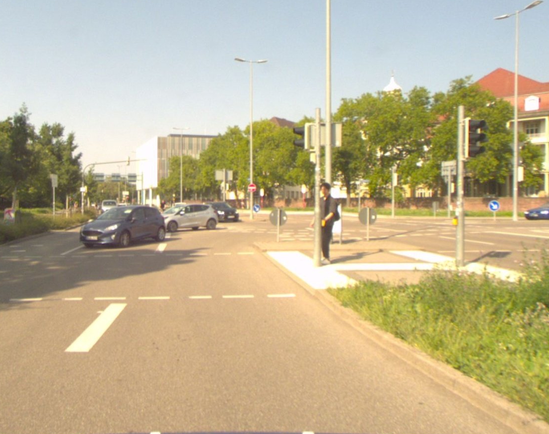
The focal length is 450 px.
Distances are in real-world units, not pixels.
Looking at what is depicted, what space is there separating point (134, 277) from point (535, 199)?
2731 inches

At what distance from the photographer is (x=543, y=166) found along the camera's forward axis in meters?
70.0

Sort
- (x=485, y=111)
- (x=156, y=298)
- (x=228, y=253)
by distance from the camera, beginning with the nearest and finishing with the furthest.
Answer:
(x=156, y=298) < (x=228, y=253) < (x=485, y=111)

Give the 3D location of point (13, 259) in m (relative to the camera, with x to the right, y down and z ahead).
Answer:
(-7.83, 1.32, 12.10)

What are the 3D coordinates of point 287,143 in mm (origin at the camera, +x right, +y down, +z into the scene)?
(1176, -13066, 83032)

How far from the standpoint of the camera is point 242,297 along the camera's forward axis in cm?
787

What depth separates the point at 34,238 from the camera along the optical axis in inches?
725

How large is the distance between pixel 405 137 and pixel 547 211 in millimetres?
39904

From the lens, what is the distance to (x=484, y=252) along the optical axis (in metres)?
15.2

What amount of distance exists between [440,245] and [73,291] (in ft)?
41.8

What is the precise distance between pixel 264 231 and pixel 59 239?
10.2 m

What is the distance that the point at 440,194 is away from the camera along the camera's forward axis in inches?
3312

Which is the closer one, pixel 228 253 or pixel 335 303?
pixel 335 303

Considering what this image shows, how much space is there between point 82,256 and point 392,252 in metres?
9.13

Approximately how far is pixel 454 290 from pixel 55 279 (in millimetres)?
7495

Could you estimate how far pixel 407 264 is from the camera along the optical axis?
1217cm

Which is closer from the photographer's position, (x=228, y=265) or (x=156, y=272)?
(x=156, y=272)

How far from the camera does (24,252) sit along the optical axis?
14122mm

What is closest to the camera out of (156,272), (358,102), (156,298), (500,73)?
(156,298)

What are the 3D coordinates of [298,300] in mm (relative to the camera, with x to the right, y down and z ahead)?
(277, 1363, 7775)

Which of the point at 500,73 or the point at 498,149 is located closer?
the point at 498,149

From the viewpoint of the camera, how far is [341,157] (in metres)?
59.4

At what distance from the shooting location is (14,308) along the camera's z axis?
259 inches
